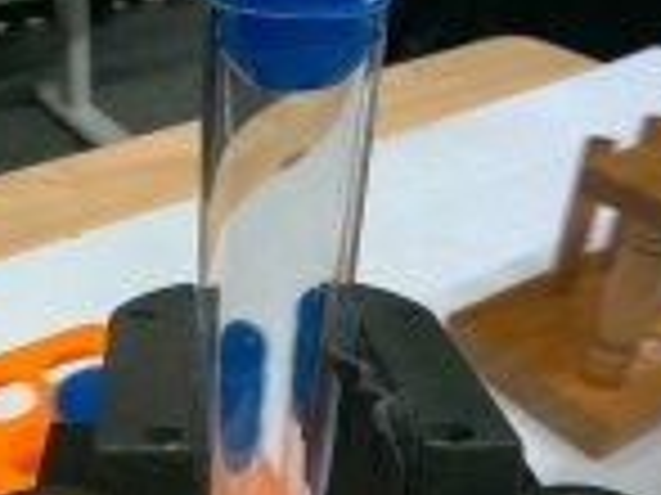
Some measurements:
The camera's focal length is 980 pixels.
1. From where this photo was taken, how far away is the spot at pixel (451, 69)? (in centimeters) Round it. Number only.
63
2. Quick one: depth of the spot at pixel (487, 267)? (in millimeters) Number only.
398
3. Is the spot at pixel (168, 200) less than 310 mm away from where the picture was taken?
No
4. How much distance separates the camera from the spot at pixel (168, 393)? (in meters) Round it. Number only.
0.08
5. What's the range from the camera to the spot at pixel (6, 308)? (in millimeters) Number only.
339
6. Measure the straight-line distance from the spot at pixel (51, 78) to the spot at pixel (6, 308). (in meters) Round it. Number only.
1.83
